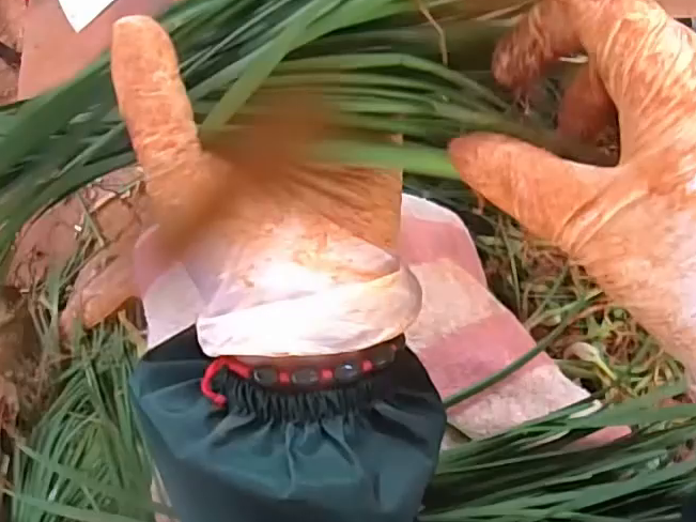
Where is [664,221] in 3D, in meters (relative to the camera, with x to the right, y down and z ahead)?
(0.076, -0.012, 0.147)

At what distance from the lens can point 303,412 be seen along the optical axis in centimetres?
20.4

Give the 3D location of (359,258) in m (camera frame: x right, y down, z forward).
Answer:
(0.003, -0.001, 0.206)

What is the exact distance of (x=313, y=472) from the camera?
0.630ft

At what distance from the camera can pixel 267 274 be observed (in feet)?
0.644

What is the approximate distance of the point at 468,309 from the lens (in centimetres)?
40.3

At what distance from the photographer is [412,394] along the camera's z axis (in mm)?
223

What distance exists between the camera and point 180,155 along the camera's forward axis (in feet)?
0.616

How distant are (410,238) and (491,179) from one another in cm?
23.5

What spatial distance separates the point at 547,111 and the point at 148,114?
12.2 centimetres

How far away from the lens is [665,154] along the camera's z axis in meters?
0.142

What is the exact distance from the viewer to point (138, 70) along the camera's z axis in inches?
7.04

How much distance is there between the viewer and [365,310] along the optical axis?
200mm

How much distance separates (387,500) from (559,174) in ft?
0.369

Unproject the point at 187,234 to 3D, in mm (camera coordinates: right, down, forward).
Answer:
(-48, -9, 193)
